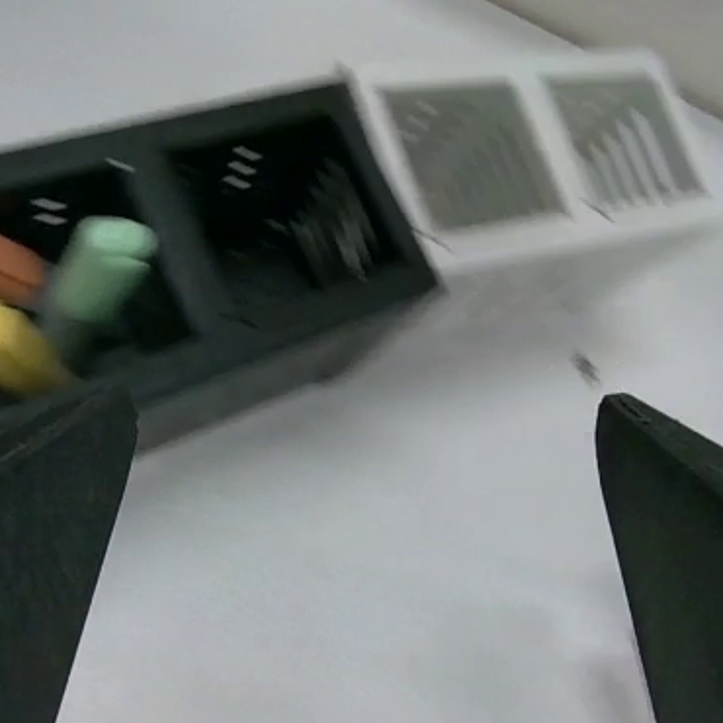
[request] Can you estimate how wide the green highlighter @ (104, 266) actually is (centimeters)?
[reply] 2.8 centimeters
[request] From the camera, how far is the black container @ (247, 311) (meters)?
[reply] 0.286 meters
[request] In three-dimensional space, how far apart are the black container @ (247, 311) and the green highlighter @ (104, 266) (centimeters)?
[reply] 5.3 centimeters
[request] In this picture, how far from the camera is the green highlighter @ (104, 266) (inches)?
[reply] 10.7 inches
